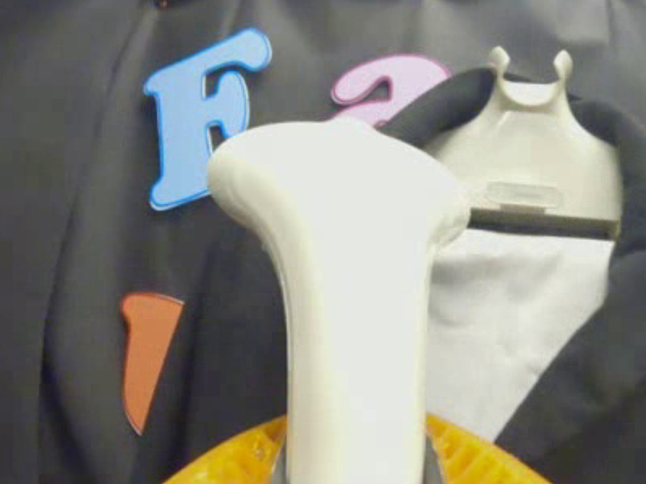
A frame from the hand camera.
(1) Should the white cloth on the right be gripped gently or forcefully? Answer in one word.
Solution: Gently
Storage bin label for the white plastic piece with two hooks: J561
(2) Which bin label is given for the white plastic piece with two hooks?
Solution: The bin label is J561.
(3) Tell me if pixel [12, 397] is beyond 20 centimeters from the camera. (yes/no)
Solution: Yes.
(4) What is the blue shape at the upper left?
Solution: It is a letter F.
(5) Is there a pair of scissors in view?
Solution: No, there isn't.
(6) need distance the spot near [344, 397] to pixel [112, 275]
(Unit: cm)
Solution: Approx. 68.4 centimeters.
